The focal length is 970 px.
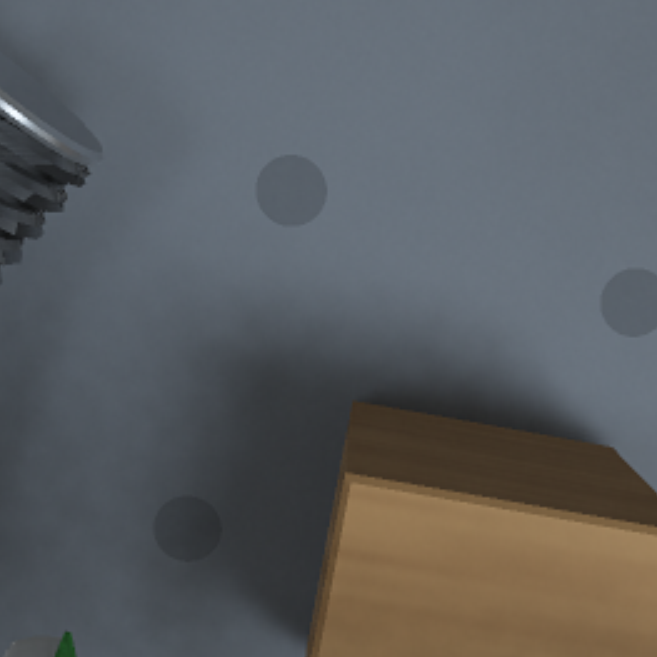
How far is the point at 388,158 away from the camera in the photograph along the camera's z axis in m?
0.135

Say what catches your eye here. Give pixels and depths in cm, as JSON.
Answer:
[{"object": "block", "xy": [485, 633], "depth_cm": 10.4}]

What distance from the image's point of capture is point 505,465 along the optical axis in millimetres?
117

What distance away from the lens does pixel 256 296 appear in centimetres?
13.9

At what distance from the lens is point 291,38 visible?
0.439ft

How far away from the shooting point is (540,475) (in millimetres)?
115

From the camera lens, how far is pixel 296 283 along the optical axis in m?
0.138

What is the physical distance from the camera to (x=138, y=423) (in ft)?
0.466
